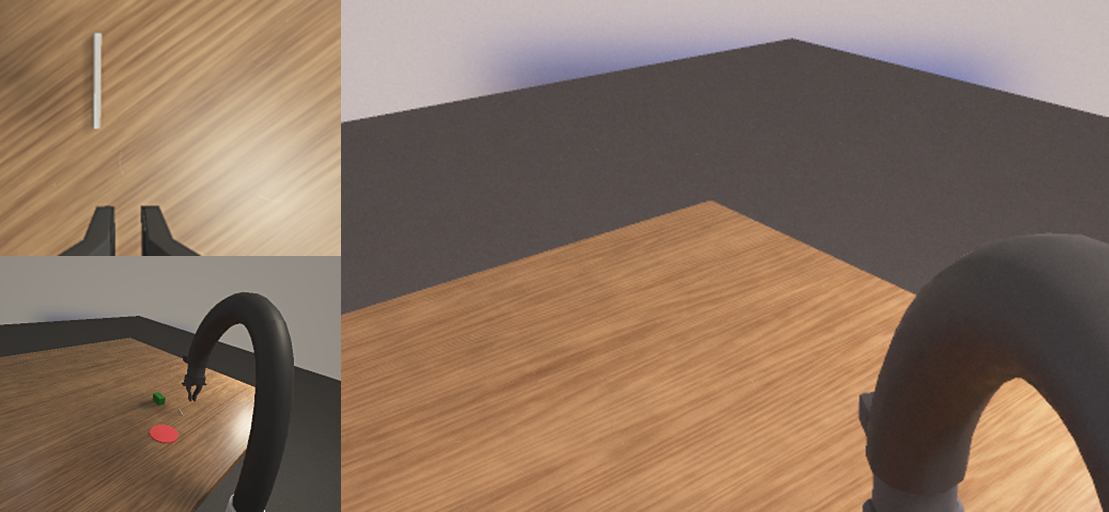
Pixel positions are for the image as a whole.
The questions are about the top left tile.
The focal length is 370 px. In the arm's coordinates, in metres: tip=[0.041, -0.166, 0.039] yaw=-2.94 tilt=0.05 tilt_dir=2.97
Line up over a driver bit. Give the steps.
Driver bit: at (95, 80)
Spot straight below the gripper: (120, 163)
Gap right in the picture ≈ -0.013 m
Gap up in the picture ≈ 0.048 m
Picture right, in the arm's axes = (cos(yaw), sin(yaw)) = (cos(-2.94), sin(-2.94)) = (-0.980, -0.200)
Picture up, in the arm's axes = (-sin(yaw), cos(yaw)) = (0.200, -0.980)
Move = gap right × picture right + gap up × picture up = -0.013 × (-0.980, -0.200) + 0.048 × (0.200, -0.980) = (0.022, -0.044) m
Goal = tip + move = (0.041, -0.166) + (0.022, -0.044) = (0.063, -0.210) m
Length of the move = √(0.022² + (-0.044)²) = 0.049 m
Lined up already (within 0.02 m)? 0.049 ≥ 0.02, so no
